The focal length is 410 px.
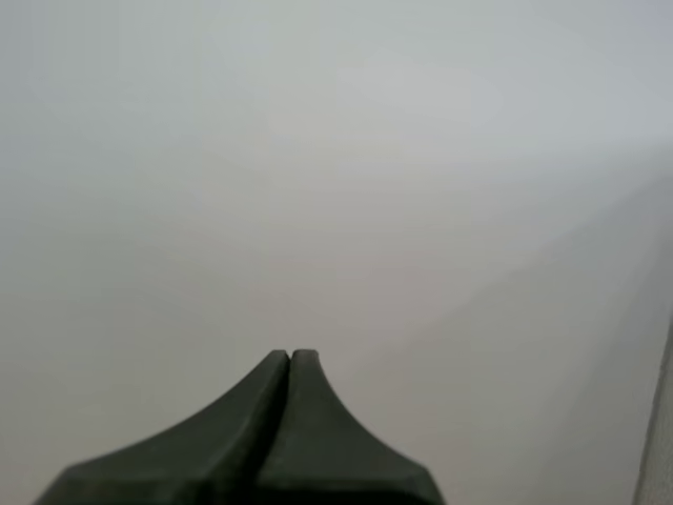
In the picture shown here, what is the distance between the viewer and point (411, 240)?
43.7 cm

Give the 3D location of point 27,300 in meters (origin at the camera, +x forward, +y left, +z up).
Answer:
(0.431, 0.332, -0.047)

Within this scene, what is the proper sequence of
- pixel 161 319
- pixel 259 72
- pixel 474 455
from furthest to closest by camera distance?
1. pixel 474 455
2. pixel 161 319
3. pixel 259 72

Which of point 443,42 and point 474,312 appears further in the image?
point 474,312

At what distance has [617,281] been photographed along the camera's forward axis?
457 mm

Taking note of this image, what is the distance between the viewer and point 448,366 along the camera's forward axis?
0.47 meters

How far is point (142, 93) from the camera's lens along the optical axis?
0.40 m

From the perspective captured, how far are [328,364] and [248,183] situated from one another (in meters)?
0.22

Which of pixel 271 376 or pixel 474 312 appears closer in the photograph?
pixel 271 376

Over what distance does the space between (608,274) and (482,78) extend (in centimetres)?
25.9

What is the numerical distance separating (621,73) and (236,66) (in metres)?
0.40

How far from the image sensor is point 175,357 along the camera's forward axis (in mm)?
449

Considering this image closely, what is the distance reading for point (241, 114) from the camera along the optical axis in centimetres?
40.5

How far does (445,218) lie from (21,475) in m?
0.56

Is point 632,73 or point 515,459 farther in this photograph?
point 515,459

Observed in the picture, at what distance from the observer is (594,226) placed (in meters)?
0.44

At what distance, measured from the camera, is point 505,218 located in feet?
1.44

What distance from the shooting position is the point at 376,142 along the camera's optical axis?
1.368ft

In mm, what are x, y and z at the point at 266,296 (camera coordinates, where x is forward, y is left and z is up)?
(441, 78, -43)

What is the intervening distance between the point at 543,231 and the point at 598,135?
0.12m

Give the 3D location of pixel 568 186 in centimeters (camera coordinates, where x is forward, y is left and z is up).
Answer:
(43.5, -24.7, 7.5)

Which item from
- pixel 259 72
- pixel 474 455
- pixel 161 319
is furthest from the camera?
pixel 474 455

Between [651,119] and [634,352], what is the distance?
26.3 cm
